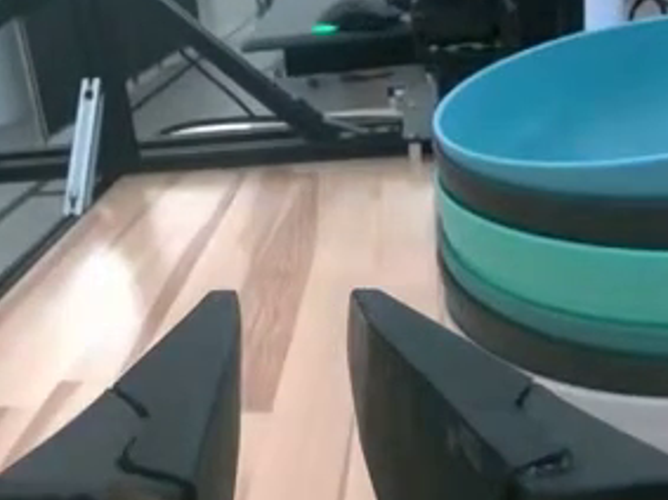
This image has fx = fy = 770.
How far back from the lens is the spot at 334,50 in mm? No need to be exact. Leave out the unit. Answer: 1072
How far back from the lens is the spot at 324,93 in mm? No need to be exact. Leave out the unit. Answer: 1049
How far back from the lens is the spot at 232,310 in mm? No need to be exact. Leave out the unit. Answer: 97
